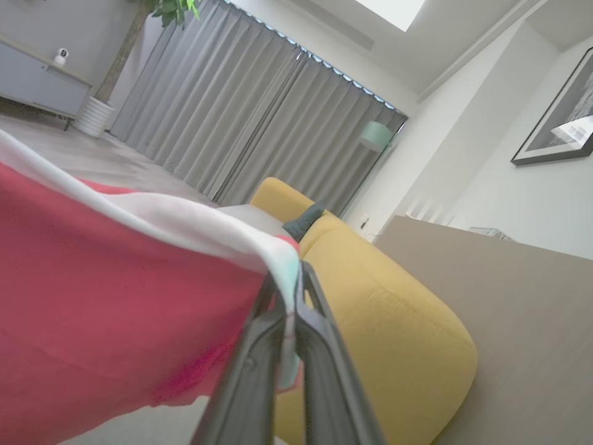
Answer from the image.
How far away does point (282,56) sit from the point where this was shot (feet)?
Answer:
Roughly 12.3 ft.
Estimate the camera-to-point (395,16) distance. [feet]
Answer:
Its depth is about 9.0 ft.
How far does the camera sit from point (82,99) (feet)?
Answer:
Close to 9.0 ft.
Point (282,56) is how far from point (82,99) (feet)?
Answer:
Somewhere around 7.2 ft.
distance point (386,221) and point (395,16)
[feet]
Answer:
About 6.6 ft apart.
